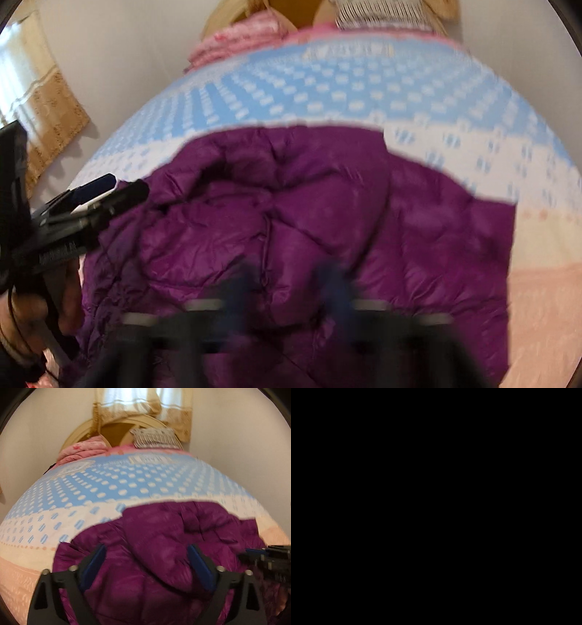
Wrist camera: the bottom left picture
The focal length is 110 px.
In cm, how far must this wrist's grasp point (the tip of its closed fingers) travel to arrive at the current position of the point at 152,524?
4.9

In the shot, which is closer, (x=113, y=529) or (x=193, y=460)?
(x=113, y=529)

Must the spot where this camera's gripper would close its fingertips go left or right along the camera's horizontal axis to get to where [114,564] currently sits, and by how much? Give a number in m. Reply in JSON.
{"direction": "left", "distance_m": 0.051}

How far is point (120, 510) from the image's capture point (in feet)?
0.985

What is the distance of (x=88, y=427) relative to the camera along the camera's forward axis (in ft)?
3.372

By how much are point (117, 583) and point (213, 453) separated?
2135 mm

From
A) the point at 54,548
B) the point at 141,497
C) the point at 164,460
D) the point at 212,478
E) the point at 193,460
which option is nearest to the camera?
the point at 54,548

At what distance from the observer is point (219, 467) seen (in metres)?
1.449

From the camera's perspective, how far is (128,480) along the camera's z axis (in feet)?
1.462

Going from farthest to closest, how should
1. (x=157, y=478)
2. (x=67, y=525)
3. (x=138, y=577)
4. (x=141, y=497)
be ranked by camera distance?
(x=157, y=478) > (x=141, y=497) > (x=67, y=525) > (x=138, y=577)

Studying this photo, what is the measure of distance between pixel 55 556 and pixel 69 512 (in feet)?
0.596

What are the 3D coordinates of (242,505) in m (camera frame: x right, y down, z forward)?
(0.405, -0.033, 0.343)

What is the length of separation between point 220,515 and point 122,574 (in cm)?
21.1

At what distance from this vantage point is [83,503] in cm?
31.7

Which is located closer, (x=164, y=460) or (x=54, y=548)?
(x=54, y=548)

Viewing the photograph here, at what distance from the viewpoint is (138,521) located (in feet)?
0.606

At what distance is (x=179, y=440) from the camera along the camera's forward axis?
135.7 centimetres

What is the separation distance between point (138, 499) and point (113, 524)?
150 millimetres

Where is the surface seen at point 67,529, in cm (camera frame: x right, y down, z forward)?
(-20.4, 4.0, 23.8)

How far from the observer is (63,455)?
0.816 m

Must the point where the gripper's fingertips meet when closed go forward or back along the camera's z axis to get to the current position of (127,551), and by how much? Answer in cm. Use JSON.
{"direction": "forward", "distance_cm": 5.2}

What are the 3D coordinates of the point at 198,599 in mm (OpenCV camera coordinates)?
(67, 112, 102)

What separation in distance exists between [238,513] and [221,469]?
1600 millimetres

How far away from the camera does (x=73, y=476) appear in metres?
0.523

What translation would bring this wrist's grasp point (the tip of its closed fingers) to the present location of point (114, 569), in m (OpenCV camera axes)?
(-0.049, 0.052, 0.023)

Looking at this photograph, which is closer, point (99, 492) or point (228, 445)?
point (99, 492)

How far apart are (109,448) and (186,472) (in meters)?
1.120
